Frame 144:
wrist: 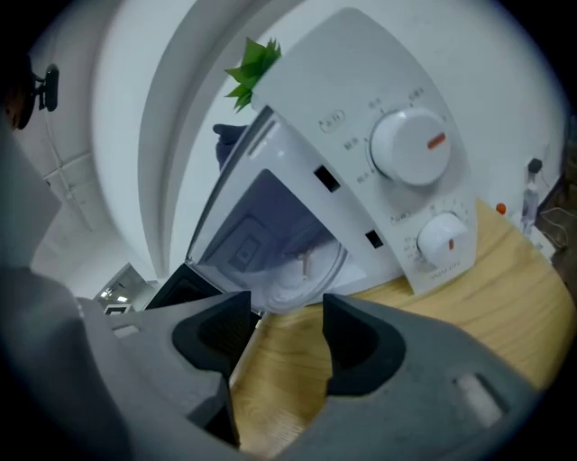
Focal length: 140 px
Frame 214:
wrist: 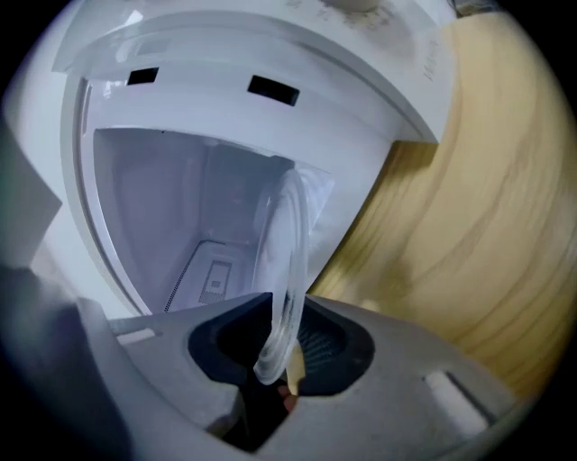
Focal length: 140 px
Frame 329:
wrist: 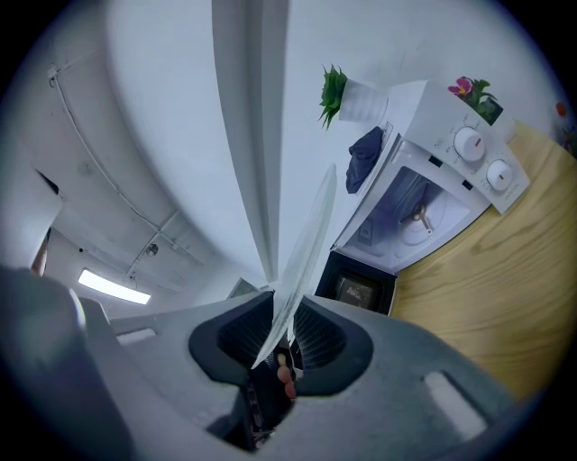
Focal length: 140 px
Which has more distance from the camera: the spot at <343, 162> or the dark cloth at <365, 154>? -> spot at <343, 162>
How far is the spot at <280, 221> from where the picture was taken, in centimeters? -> 101.7
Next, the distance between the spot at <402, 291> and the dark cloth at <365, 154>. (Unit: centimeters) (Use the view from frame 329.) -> 38.7
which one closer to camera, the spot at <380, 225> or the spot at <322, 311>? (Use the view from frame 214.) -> spot at <322, 311>
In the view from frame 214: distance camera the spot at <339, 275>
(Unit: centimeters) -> 12.4
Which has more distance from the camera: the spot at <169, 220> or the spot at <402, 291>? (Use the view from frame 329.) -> spot at <169, 220>
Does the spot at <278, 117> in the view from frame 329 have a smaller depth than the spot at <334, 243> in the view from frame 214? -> no
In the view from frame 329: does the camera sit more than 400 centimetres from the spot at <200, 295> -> no
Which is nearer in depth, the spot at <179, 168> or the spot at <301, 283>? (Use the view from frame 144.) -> spot at <301, 283>
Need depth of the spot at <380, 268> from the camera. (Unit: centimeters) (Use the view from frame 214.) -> 8.7
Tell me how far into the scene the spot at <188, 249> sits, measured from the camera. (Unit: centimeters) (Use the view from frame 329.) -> 236.8
